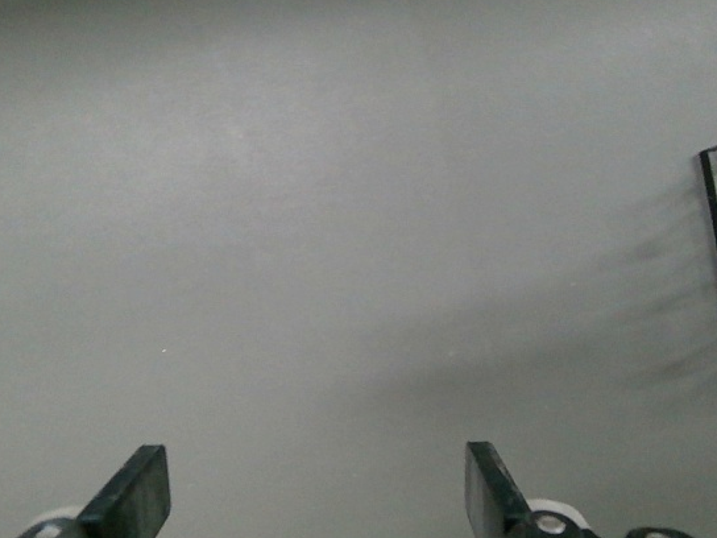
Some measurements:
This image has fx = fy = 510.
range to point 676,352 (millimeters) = 593
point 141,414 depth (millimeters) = 580
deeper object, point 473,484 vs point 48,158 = point 48,158
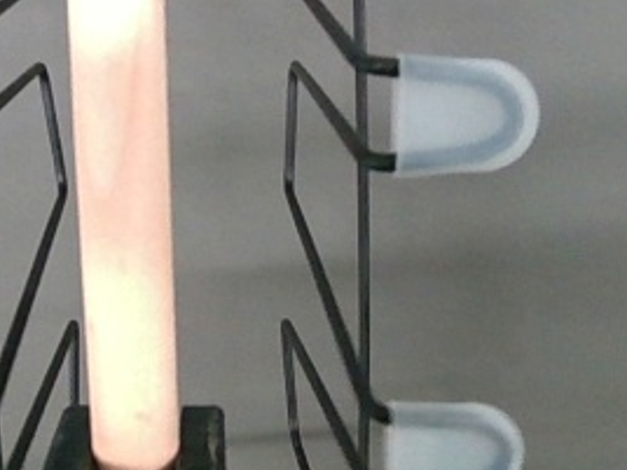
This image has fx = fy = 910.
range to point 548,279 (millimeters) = 479
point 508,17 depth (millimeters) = 438
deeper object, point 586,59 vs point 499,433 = point 586,59
